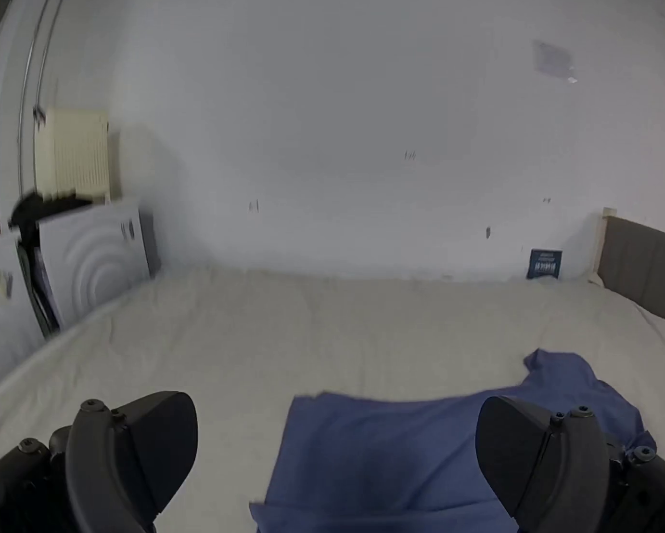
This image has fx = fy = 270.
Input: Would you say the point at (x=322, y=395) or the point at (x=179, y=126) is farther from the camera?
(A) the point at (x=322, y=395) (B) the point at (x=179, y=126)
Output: (B) the point at (x=179, y=126)
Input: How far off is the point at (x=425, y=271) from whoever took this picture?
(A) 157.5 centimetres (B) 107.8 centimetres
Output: (B) 107.8 centimetres
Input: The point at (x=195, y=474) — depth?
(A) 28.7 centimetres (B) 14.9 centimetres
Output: (A) 28.7 centimetres
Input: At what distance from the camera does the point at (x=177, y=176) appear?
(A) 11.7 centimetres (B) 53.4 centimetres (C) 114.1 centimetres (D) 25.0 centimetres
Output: (C) 114.1 centimetres
